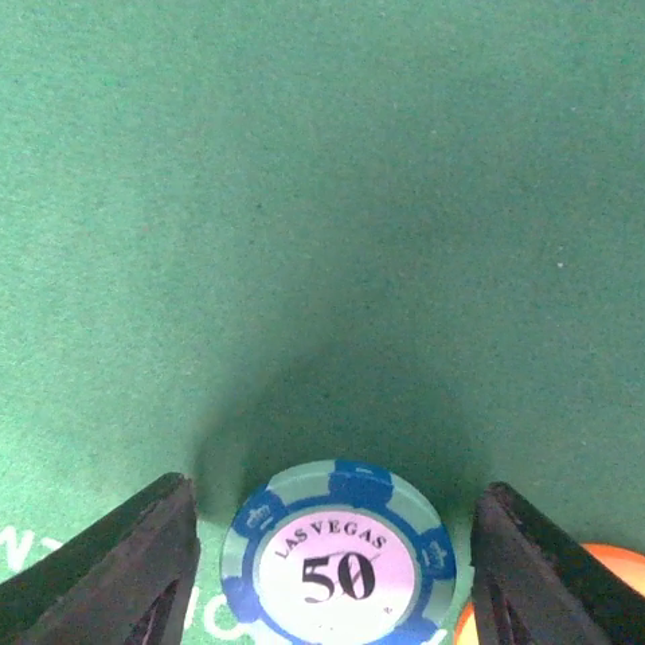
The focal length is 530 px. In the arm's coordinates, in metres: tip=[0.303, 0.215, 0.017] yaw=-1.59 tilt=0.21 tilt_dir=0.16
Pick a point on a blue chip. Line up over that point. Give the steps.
Blue chip: at (337, 556)
Going straight down, the gripper lands at: (339, 508)
Offset right in the image ≈ 0.000 m
Offset up in the image ≈ -0.002 m
Image right, in the arm's axes = (cos(yaw), sin(yaw)) = (cos(-1.59), sin(-1.59)) = (-0.019, -1.000)
Image up, in the arm's axes = (-sin(yaw), cos(yaw)) = (1.000, -0.019)
Move = offset right * image right + offset up * image up = 0.000 * (-0.019, -1.000) + (-0.002) * (1.000, -0.019) = (-0.002, 0.000) m
New position = tip + move = (0.303, 0.215) + (-0.002, 0.000) = (0.301, 0.215) m
Distance to move = sqrt((-0.002)^2 + 0.000^2) = 0.002 m
Lined up already (within 0.02 m)? 0.002 < 0.02, so yes
